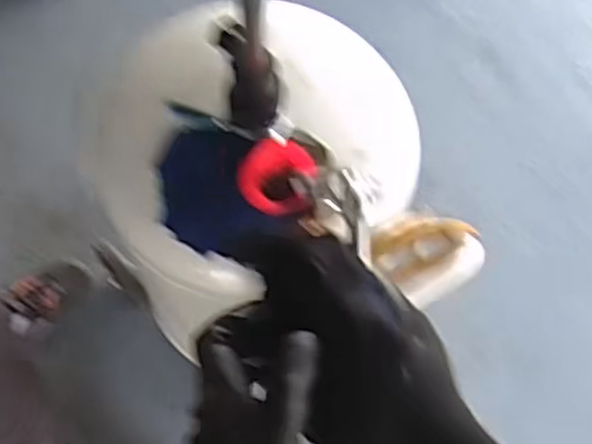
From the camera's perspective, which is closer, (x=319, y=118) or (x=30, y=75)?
(x=319, y=118)

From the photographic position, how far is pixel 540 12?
192.2 centimetres

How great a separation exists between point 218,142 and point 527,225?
1.062 metres

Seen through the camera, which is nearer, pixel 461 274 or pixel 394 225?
pixel 461 274

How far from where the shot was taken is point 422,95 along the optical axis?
1.699 m

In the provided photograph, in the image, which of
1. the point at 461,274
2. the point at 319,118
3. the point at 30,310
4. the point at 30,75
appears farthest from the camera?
the point at 30,75

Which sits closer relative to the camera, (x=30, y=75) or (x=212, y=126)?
(x=212, y=126)

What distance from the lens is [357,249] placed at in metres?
0.451

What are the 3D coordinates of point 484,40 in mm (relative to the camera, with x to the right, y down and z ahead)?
(465, -447, 1850)

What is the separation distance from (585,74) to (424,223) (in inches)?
46.88

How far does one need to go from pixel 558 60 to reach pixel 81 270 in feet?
4.140

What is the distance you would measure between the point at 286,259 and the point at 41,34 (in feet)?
5.341

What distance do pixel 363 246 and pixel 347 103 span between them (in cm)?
43.8

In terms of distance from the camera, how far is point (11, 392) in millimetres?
800

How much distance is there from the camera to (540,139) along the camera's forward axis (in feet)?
5.552

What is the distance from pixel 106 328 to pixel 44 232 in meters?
0.267

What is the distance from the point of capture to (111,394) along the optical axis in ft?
4.551

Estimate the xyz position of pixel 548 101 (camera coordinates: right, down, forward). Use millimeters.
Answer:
(592, -279, 1746)

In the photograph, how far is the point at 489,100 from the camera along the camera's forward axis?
1.719 meters

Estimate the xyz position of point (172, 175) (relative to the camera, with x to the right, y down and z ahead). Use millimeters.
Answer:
(-135, -49, 773)

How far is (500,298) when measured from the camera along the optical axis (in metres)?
1.637

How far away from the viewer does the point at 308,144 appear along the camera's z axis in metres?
0.783

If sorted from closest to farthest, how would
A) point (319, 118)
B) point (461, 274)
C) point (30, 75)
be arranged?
point (461, 274) → point (319, 118) → point (30, 75)
